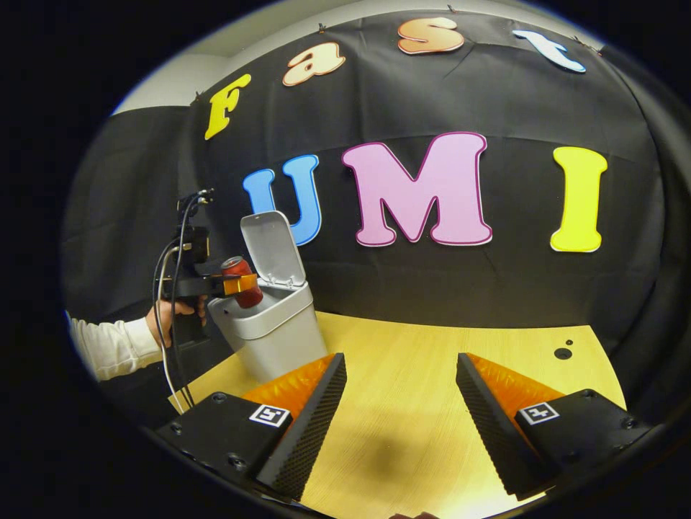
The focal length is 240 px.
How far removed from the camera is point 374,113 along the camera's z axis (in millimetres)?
477

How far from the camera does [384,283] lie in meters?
0.672

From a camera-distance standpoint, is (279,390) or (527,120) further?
(527,120)

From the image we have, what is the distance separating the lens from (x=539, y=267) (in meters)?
0.425

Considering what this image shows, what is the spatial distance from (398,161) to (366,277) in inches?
15.23

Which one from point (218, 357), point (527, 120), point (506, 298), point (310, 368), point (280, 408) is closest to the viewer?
point (280, 408)

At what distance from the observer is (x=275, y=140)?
2.073ft

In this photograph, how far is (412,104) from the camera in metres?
0.426

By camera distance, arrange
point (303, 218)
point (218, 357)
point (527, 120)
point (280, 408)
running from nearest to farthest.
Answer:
1. point (280, 408)
2. point (527, 120)
3. point (303, 218)
4. point (218, 357)

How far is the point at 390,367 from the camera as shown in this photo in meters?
0.557

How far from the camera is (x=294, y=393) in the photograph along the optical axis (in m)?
0.096

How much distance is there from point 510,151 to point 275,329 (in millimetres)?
669

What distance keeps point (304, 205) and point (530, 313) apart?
30.01 inches

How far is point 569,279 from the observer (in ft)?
1.268

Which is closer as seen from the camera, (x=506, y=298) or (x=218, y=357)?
(x=506, y=298)

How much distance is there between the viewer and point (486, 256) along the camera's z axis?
48.9 centimetres

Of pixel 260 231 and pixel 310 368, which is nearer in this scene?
pixel 310 368

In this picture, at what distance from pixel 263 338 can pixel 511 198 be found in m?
0.630

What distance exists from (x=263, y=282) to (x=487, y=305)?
0.627m

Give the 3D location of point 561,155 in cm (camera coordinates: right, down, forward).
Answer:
(47.0, -28.7, 29.5)

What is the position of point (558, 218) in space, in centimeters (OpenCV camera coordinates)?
(48.5, -11.7, 35.7)

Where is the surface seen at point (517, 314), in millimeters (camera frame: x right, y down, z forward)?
(488, 183, 509)

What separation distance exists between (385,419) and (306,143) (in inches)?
32.71
